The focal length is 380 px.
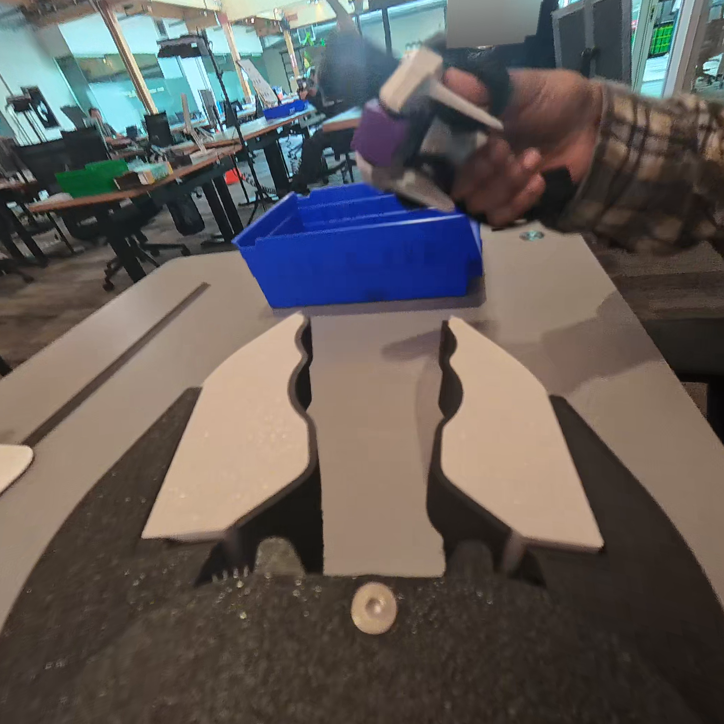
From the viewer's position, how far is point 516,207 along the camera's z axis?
0.794ft

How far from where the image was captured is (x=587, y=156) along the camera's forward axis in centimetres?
24.2

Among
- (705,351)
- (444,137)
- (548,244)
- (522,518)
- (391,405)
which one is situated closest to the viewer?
(522,518)

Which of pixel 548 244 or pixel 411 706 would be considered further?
pixel 548 244

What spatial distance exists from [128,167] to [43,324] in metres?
1.314

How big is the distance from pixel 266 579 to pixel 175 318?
578 mm

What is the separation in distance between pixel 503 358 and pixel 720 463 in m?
0.238

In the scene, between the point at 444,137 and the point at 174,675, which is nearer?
the point at 174,675

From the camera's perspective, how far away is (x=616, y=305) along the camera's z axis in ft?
1.242

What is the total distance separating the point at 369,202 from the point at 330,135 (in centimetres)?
124.2

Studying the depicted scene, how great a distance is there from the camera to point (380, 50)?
0.260 m

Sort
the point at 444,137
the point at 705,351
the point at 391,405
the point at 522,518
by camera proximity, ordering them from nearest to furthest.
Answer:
the point at 522,518 < the point at 444,137 < the point at 391,405 < the point at 705,351

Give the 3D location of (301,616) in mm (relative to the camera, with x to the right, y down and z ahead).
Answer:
(-8, 32, 50)

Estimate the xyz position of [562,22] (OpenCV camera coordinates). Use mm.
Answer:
(712, -1206, 1253)

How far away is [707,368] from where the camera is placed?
34.4 centimetres

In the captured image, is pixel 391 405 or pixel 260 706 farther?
pixel 391 405

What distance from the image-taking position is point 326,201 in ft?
1.988

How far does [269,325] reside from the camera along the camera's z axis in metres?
0.493

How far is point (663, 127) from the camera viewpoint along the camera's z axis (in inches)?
9.37

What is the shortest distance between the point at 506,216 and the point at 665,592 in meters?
0.242

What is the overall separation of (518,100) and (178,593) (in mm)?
280

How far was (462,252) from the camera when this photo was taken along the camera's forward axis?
412mm

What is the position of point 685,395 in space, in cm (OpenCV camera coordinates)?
(24.6, 2.4, 27.6)
